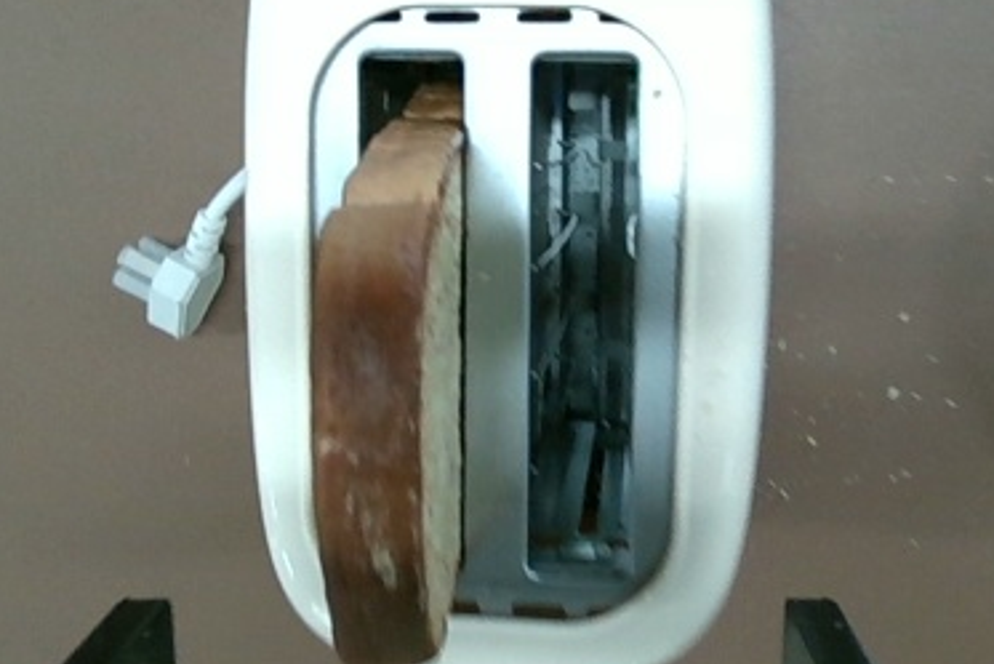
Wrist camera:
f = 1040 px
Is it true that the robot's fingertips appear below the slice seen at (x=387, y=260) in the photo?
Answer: yes
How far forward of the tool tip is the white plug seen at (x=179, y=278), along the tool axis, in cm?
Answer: approx. 23.4 centimetres
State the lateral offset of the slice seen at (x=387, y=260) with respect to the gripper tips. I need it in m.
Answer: left 0.018 metres
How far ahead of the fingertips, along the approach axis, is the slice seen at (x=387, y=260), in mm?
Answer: approx. 25 millimetres
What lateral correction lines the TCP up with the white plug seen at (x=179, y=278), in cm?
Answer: left 13.1 centimetres
